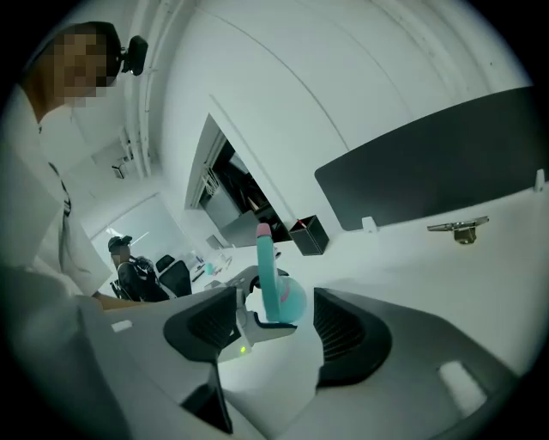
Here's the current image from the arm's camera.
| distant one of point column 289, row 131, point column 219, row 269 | Point column 219, row 269 |
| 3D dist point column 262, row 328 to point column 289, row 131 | 0.712 metres |
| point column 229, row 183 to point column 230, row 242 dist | 0.700 metres |
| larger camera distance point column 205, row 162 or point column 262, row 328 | Point column 205, row 162 |
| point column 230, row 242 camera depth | 1.263 metres |
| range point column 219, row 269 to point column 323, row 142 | 1.107 metres |
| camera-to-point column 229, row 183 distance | 1.463 metres |
